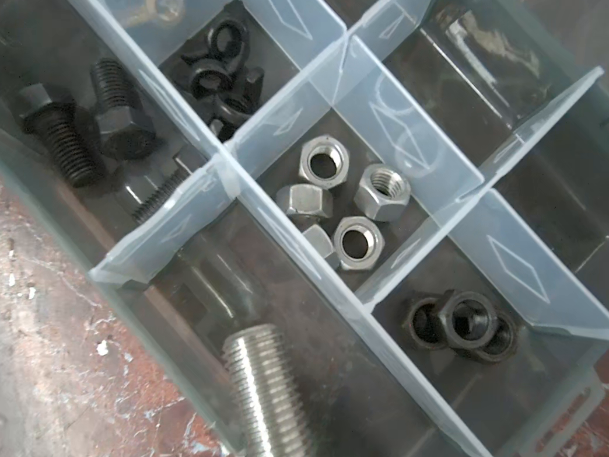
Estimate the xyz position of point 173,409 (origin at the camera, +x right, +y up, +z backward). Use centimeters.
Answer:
(-6.2, -8.1, -18.0)

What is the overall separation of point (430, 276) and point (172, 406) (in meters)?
0.14

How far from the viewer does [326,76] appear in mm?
165

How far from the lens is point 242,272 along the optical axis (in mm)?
192

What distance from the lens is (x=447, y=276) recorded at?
197 millimetres

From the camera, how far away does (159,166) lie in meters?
0.20

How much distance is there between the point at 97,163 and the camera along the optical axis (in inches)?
7.48

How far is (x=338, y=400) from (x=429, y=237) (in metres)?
0.09

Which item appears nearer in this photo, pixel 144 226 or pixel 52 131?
pixel 144 226

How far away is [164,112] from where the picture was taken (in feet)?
0.66

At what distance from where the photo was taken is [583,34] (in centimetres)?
22.5

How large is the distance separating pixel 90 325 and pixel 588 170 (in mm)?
247

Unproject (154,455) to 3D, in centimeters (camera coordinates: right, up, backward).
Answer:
(-7.1, -10.1, -17.6)

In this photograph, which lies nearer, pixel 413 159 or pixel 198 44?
pixel 413 159

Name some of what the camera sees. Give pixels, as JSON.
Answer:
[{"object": "silver screw", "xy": [274, 431]}]

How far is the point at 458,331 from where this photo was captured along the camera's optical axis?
0.581 ft

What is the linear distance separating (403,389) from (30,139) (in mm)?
209

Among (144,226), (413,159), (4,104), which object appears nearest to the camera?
(144,226)
